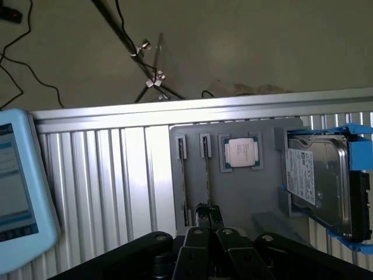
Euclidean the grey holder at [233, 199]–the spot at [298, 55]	1.15 metres
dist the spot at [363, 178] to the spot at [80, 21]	1.45 metres
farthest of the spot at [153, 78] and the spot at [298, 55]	The spot at [298, 55]
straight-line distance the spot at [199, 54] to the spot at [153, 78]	0.51 metres
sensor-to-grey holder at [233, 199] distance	0.35 metres
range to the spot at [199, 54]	1.22 metres
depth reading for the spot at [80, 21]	1.24 metres
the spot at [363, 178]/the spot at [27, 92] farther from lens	The spot at [27, 92]
